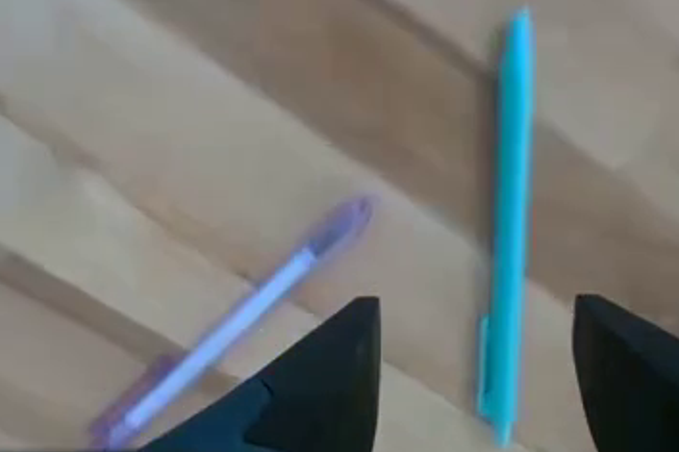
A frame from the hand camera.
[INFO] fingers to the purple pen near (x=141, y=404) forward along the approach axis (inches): 3.3
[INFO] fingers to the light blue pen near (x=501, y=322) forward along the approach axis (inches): 3.5
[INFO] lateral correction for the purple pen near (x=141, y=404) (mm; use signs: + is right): -111
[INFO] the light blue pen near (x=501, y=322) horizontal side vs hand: right
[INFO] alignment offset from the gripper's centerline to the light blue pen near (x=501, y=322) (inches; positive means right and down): 0.6, 2.1
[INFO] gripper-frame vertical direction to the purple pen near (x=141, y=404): down
